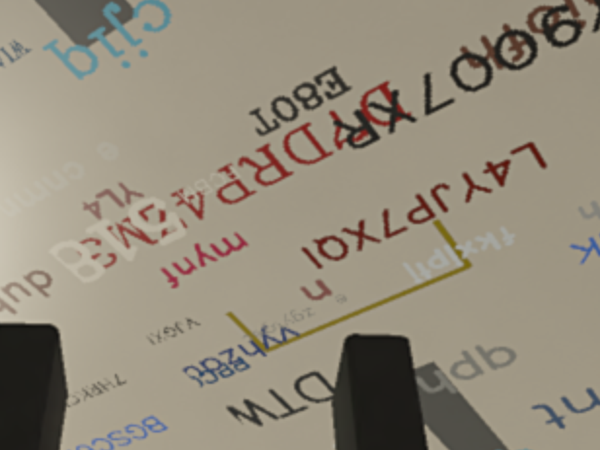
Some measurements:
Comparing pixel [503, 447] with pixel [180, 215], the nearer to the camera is pixel [180, 215].
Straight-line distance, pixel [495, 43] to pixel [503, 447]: 3.5 inches.
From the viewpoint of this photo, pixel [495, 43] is 4.6 inches away.
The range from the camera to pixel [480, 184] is 5.2 inches.
